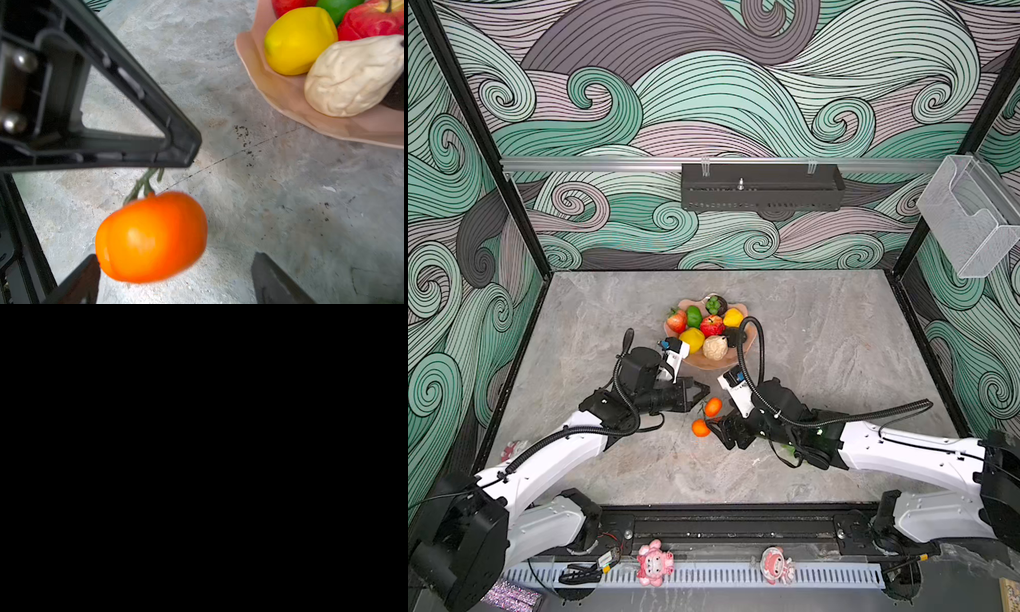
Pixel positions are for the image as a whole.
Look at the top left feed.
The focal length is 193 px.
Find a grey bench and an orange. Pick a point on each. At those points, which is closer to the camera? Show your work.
Grey bench: pixel (279, 207), depth ≈ 20.4 cm
Orange: pixel (151, 237), depth ≈ 6.7 cm
Comparison: 6.7 < 20.4
Closer to the camera: orange
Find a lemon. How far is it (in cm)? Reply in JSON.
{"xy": [299, 41], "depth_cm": 19.9}
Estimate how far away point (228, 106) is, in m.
0.271
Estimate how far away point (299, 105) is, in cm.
22.4
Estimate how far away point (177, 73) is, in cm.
32.5
